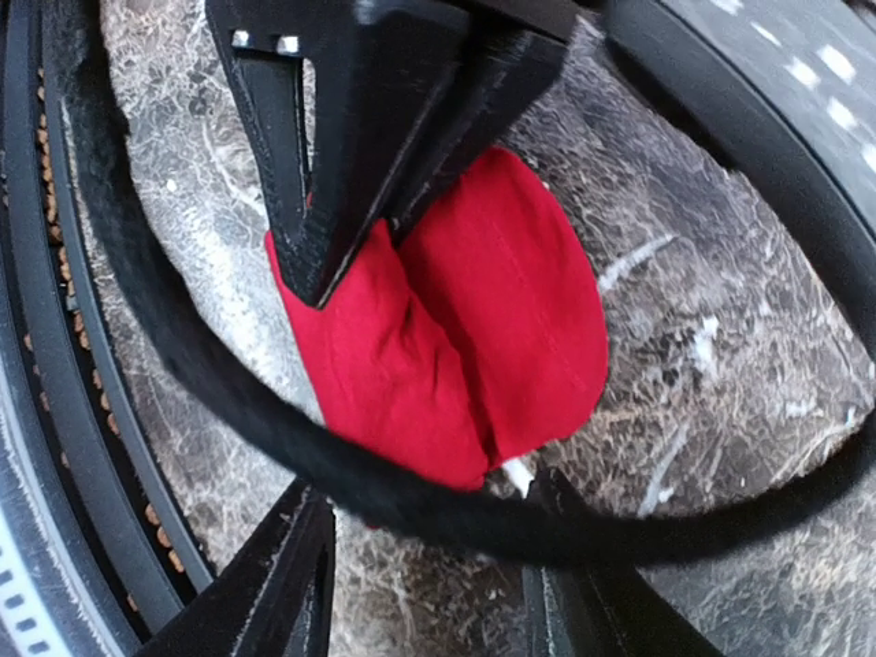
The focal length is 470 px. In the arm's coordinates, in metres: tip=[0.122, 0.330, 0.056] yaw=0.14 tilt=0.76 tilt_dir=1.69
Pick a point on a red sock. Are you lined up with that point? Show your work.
Red sock: at (494, 260)
Spot straight below the gripper: (429, 476)
Offset right in the picture: about 0.018 m
Offset up in the picture: about 0.054 m
Picture right, in the arm's axes = (cos(yaw), sin(yaw)) = (cos(0.14), sin(0.14)) = (0.990, 0.140)
Picture up, in the arm's axes = (-sin(yaw), cos(yaw)) = (-0.140, 0.990)
Move = offset right * picture right + offset up * picture up = 0.018 * (0.990, 0.140) + 0.054 * (-0.140, 0.990) = (0.010, 0.056) m
New position = tip + move = (0.122, 0.330) + (0.010, 0.056) = (0.132, 0.386) m
Distance to move = sqrt(0.010^2 + 0.056^2) = 0.057 m
Lined up (within 0.02 m)? 0.057 >= 0.02, so no
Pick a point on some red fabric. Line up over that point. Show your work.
Red fabric: at (455, 355)
Spot straight below the gripper: (429, 476)
Offset right in the picture: about 0.006 m
Offset up in the picture: about 0.027 m
Picture right, in the arm's axes = (cos(yaw), sin(yaw)) = (cos(0.14), sin(0.14)) = (0.990, 0.140)
Picture up, in the arm's axes = (-sin(yaw), cos(yaw)) = (-0.140, 0.990)
Move = offset right * picture right + offset up * picture up = 0.006 * (0.990, 0.140) + 0.027 * (-0.140, 0.990) = (0.002, 0.028) m
New position = tip + move = (0.122, 0.330) + (0.002, 0.028) = (0.124, 0.358) m
Distance to move = sqrt(0.002^2 + 0.028^2) = 0.028 m
Lined up before the move (within 0.02 m)? 0.028 >= 0.02, so no
